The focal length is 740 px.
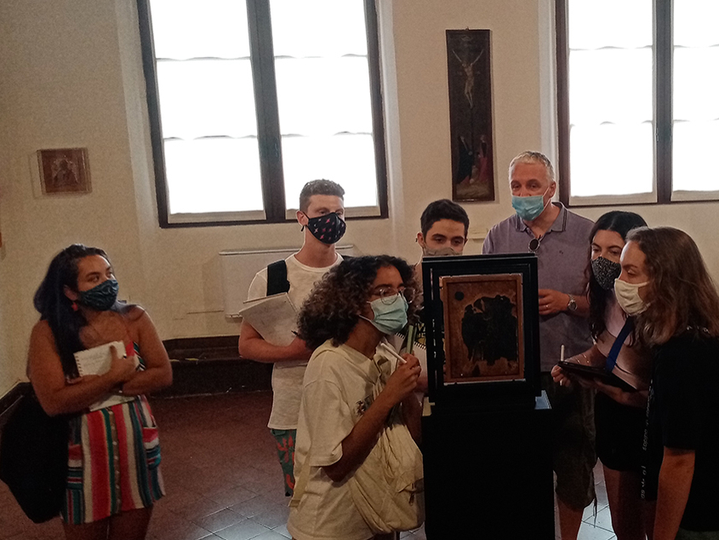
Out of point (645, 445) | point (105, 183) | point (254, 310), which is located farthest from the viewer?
point (105, 183)

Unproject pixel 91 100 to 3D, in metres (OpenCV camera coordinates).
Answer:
(-2.15, -1.36, 6.00)

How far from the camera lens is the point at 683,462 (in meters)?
1.99

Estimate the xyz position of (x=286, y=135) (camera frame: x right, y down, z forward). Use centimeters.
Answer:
(-65, -120, 659)

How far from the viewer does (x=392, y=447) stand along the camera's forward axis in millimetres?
2247

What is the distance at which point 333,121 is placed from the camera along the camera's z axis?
6607 millimetres

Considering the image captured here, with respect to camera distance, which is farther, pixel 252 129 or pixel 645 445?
pixel 252 129

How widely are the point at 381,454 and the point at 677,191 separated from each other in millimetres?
5483

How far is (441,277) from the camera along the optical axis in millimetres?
2089

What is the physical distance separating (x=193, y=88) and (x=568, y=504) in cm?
491

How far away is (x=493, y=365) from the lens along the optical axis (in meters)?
2.13

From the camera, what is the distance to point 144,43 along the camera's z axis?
635cm

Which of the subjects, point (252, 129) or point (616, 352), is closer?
point (616, 352)

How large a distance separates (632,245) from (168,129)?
5.10 metres

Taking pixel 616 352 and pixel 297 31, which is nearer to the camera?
pixel 616 352

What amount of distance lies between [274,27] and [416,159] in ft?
5.65

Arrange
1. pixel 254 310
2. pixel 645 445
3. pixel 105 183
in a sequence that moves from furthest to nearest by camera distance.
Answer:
pixel 105 183
pixel 254 310
pixel 645 445

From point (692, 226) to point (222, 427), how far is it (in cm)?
451

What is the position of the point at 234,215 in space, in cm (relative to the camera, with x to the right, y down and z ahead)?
(-111, -48, 658)

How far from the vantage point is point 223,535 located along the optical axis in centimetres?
379

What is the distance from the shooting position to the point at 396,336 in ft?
8.41

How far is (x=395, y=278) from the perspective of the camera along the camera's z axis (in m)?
2.28

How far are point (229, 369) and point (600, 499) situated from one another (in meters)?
3.25
